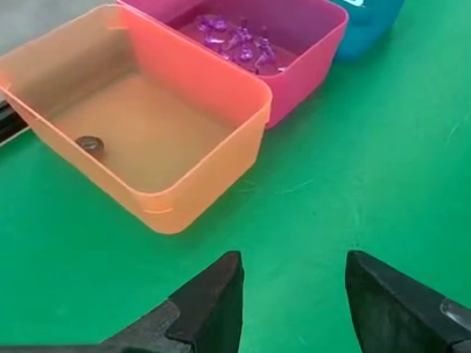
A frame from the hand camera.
Does the ray from the fingers go within 0.028 m of the orange bin @ column 199, row 166? Format: JSON
Answer:
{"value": false}
What is the depth gap between the gripper fingertips and the orange bin @ column 199, row 166, along the approach direction only (meters)? Format: JSON
Answer:
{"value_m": 0.140}
